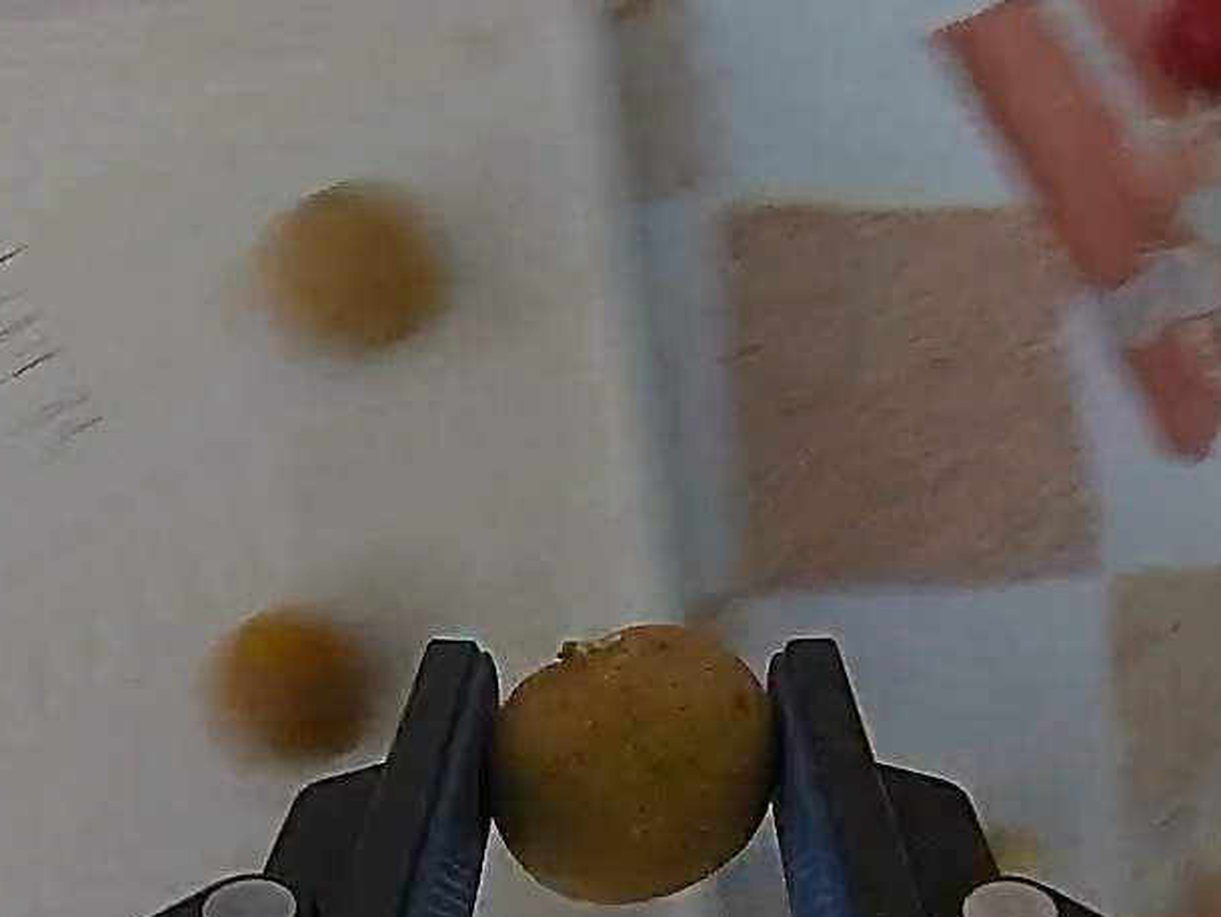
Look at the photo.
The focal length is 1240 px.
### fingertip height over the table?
I'd estimate 5.5 centimetres.

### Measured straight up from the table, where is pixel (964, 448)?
It's 0.0 centimetres up.

